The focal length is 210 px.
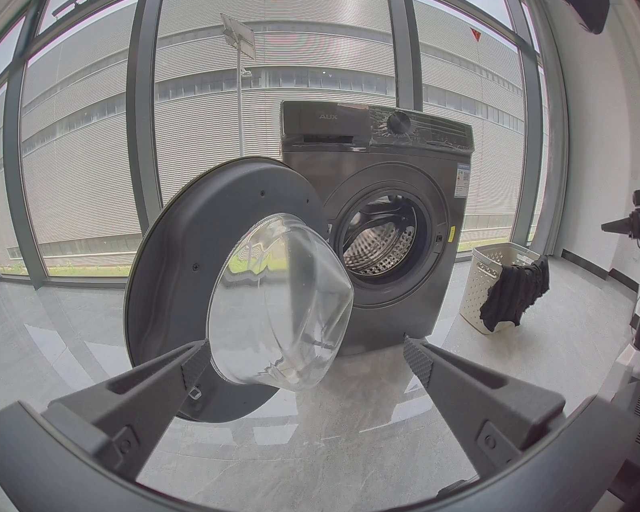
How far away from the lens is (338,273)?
0.370 metres

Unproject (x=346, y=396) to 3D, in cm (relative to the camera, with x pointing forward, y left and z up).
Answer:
(61.8, -9.4, -46.0)

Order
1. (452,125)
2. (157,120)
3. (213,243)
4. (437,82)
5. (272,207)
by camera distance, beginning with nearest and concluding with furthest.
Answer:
(213,243), (272,207), (452,125), (157,120), (437,82)

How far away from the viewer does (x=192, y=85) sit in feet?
2.495

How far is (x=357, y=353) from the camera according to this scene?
30.20 inches

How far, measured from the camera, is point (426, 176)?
52.7 centimetres

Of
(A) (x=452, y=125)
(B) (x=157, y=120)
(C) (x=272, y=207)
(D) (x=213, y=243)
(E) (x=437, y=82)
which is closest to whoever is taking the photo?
(D) (x=213, y=243)

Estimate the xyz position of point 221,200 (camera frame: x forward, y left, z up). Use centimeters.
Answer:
(19.9, 10.4, 5.8)

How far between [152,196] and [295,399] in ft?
3.841

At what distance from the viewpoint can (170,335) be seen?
0.170m

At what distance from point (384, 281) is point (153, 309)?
24.77 inches

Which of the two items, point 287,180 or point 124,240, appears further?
point 124,240

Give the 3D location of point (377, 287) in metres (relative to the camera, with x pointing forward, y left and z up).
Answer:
(0.656, -0.182, -0.101)

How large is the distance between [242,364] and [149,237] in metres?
0.199

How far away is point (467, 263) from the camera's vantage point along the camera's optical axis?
148.1 cm

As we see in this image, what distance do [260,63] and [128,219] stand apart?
1194 millimetres

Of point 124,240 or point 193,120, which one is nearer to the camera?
point 193,120

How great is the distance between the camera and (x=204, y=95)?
801 millimetres

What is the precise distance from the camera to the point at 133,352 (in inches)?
5.84

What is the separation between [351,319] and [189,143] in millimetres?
1159

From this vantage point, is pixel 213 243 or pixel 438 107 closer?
pixel 213 243

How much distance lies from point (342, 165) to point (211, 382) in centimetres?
49.3

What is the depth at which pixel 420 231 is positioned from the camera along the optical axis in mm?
632
